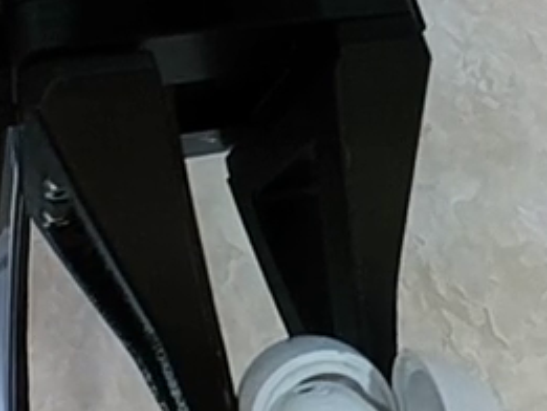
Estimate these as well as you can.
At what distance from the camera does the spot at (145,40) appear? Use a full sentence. The spot at (145,40) has a depth from the camera of 4.1 inches.
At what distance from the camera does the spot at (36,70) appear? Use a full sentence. The spot at (36,70) has a depth from the camera of 3.9 inches.
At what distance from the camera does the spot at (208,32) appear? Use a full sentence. The spot at (208,32) has a depth from the camera of 4.3 inches.
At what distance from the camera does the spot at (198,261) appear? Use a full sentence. The spot at (198,261) has a depth from the camera of 4.3 inches.
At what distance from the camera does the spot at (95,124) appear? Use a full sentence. The spot at (95,124) has a depth from the camera of 4.0 inches.
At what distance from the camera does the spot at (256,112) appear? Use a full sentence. The spot at (256,112) has a depth from the camera of 5.9 inches.
